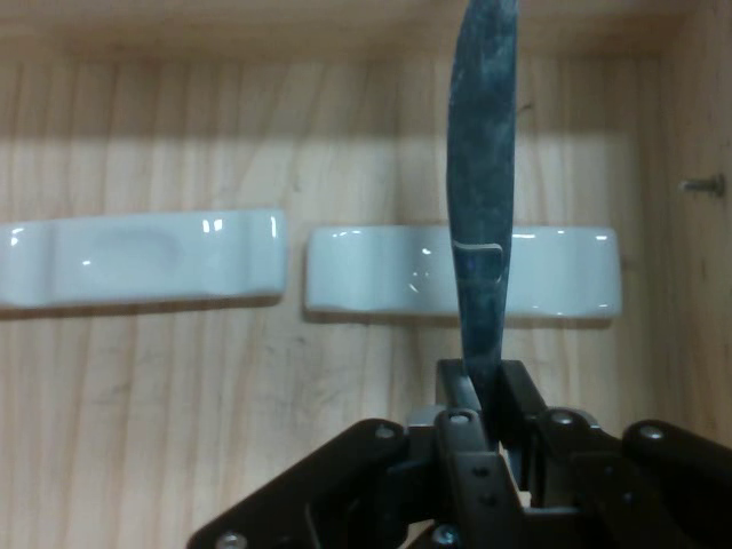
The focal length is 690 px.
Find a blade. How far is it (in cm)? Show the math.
Location: (482, 122)
Endpoints: (447, 195), (512, 197)
Span in pixels = sqrt((512 - 447)**2 + (197 - 195)**2) = 65 px
Actual span ~ 1.6 cm
Distance from the camera = focal length * actual span / span in pixels = 690 * 1.6 / 65 = 17.0 cm
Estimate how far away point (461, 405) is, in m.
0.154
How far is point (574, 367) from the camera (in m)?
0.252
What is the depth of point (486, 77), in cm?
15.7
